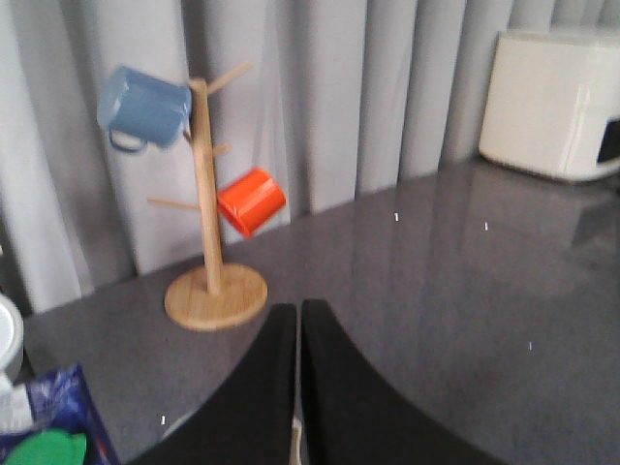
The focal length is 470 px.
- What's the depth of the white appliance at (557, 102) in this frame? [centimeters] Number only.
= 85.2
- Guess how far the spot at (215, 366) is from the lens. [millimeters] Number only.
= 509
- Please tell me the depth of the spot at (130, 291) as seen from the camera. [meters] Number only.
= 0.634
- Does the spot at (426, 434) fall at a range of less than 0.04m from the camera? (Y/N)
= N.
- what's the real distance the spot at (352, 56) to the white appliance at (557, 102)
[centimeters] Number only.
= 39.6
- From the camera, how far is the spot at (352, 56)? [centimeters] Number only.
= 73.2
